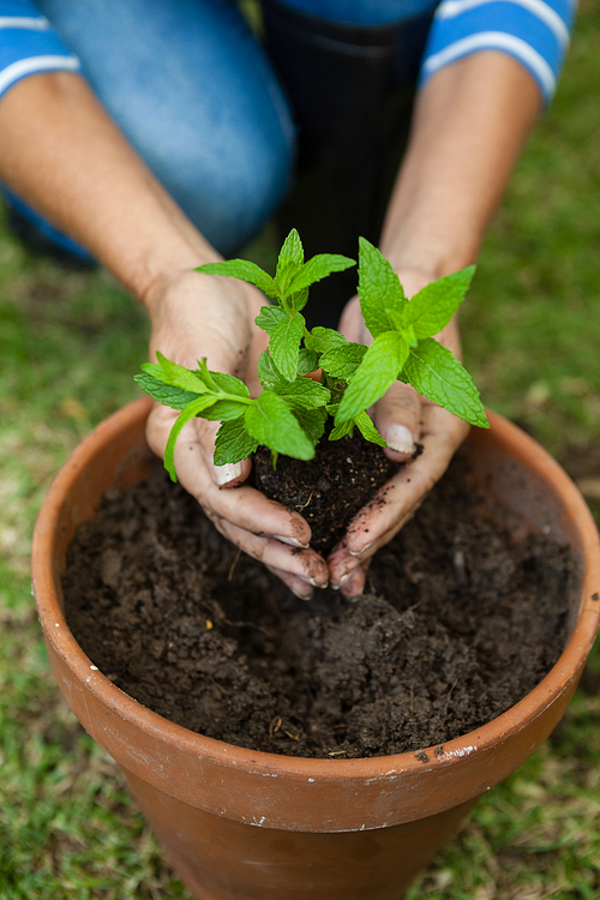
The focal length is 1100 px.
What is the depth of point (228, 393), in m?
0.474
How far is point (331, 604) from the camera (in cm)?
56.6
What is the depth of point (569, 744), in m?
0.683
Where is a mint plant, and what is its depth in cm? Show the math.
Pixel: (323, 359)
Endpoints: (157, 400), (462, 299)
Size in the image = √((462 - 157)² + (400 - 299)²) = 321 px
True size ≈ 13.5 cm
Depth = focal length × true size / size in the image = 1100 × 13.5 / 321 = 46.3 cm
